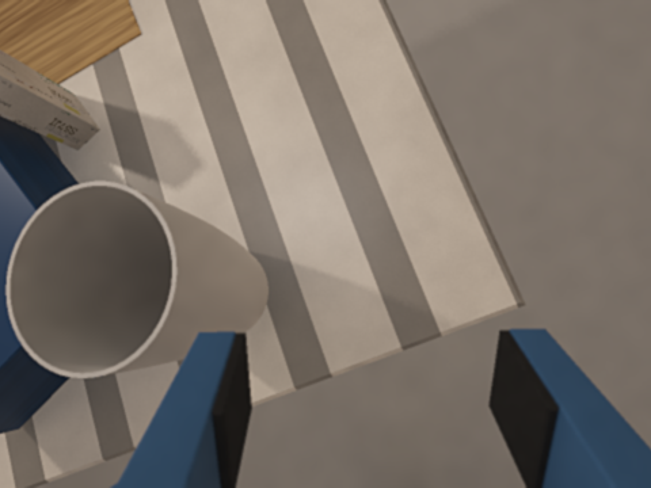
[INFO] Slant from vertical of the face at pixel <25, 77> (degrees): 0 deg
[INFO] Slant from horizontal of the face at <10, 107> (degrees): 90 deg
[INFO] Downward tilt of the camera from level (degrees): 74 deg
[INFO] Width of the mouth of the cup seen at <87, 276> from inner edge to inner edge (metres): 0.062 metres
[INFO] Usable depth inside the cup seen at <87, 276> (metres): 0.101 metres
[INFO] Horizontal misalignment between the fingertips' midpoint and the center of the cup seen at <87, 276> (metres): 0.100 metres
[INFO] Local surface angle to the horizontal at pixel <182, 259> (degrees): 89 deg
